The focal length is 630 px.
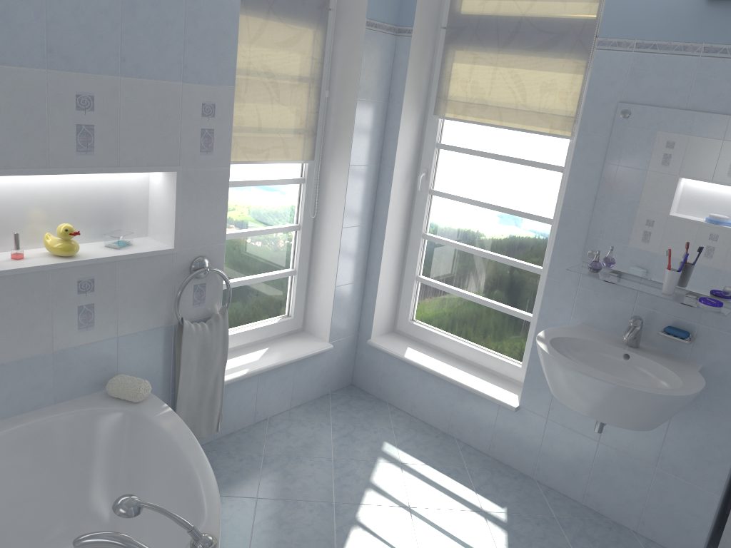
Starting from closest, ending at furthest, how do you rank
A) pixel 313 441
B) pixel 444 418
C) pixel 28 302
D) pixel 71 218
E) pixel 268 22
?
1. pixel 28 302
2. pixel 71 218
3. pixel 268 22
4. pixel 313 441
5. pixel 444 418

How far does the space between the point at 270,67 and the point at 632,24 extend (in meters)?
1.56

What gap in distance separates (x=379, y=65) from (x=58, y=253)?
1807 millimetres

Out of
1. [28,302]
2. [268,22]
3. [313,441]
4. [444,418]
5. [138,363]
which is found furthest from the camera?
[444,418]

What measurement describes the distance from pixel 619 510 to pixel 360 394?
59.5 inches

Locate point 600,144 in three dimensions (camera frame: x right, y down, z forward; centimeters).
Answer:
(99, -55, 267)

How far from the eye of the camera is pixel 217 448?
3.03m

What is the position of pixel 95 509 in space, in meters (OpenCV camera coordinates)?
(-1.01, 0.88, 2.36)

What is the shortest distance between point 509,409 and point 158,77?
86.4 inches

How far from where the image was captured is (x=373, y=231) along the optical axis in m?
3.56

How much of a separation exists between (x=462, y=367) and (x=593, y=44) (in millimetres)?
1734

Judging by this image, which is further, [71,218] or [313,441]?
[313,441]

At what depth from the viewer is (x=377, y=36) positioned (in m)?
3.17

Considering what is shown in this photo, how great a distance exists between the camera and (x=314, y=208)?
11.4 feet

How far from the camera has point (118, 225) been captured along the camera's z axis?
8.54 ft

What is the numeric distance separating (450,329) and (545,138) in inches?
45.8

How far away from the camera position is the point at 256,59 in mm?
2861

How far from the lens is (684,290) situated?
254cm

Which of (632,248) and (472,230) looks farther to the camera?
(472,230)

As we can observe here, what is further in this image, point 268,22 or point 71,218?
point 268,22

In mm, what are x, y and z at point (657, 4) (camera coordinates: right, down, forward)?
(1133, -1047, 2460)

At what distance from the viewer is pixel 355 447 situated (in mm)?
3191

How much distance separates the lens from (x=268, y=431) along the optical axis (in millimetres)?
3230
